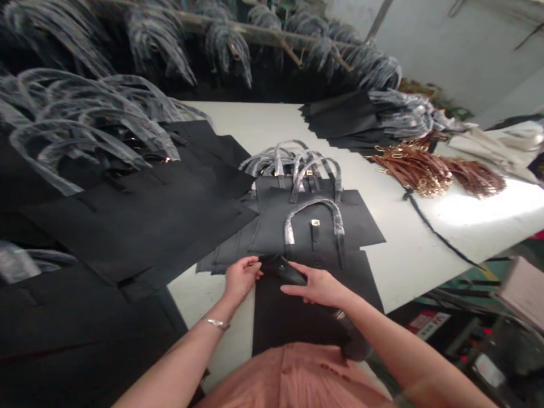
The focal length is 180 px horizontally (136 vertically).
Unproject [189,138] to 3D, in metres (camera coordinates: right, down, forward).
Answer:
(-0.264, -0.287, 0.648)

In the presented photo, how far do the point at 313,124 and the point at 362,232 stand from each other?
2.395 feet

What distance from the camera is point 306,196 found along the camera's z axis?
1.989 ft

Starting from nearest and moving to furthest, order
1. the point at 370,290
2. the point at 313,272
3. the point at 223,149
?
the point at 313,272
the point at 370,290
the point at 223,149

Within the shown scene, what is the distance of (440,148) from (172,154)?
53.60 inches

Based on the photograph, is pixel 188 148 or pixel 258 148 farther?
pixel 258 148

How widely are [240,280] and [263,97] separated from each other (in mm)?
1407

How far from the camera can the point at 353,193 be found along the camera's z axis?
0.644 meters

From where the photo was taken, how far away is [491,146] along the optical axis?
0.832 meters

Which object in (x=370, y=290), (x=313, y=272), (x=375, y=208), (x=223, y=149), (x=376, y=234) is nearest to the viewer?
(x=313, y=272)

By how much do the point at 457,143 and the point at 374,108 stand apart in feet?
2.387

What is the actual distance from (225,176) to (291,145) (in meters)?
0.343

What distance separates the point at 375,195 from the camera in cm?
64.7

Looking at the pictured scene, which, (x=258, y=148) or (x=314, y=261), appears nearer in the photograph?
(x=314, y=261)

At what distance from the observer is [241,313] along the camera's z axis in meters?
0.414

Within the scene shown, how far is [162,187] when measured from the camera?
1.800 feet

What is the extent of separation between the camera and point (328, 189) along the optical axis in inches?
25.45

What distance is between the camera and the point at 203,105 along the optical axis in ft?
2.767

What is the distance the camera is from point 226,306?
0.348 metres

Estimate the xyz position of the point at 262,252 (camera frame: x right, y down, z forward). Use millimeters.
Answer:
(-22, 178, 498)

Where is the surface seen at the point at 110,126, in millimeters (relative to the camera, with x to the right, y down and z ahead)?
(-457, -298, 612)

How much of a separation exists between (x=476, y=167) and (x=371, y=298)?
106.7 centimetres

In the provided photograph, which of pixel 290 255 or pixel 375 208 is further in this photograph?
pixel 375 208
